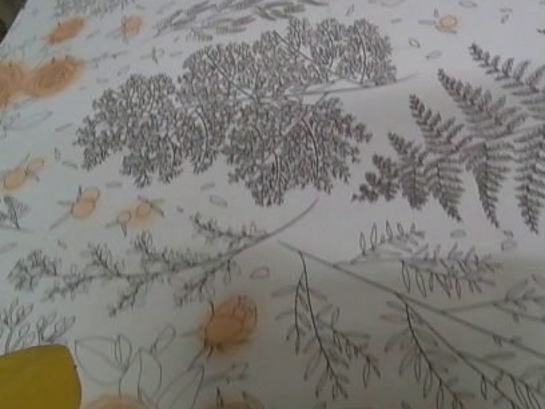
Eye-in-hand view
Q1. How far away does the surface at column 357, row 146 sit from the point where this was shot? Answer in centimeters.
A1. 20.9 centimeters

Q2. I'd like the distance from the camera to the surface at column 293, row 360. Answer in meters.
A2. 0.173 meters

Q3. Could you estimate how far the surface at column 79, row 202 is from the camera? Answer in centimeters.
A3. 24.0 centimeters

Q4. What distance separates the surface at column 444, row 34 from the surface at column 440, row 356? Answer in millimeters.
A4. 144 millimeters

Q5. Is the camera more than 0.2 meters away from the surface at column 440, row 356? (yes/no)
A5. No

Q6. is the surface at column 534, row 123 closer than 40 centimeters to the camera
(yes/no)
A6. Yes

